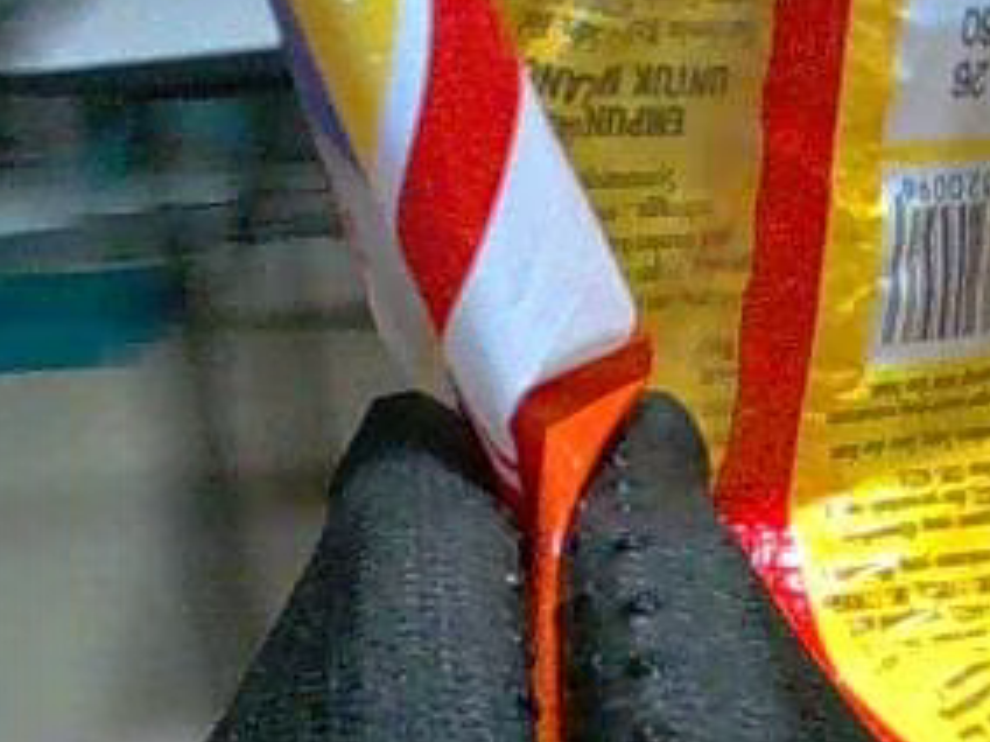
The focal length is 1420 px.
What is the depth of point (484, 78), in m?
0.084
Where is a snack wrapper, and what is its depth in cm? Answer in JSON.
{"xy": [690, 85], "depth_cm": 12.0}
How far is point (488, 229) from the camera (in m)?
0.083
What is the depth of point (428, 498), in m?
0.076
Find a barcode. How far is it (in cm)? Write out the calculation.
Position in the image: (977, 267)
Edge pixels: (978, 202), (981, 335)
Span in pixels = √((981 - 978)² + (335 - 202)²) = 133 px
Real span ≈ 1.3 cm
Distance from the camera = focal length × real span / span in pixels = 1420 × 1.3 / 133 = 13.9 cm
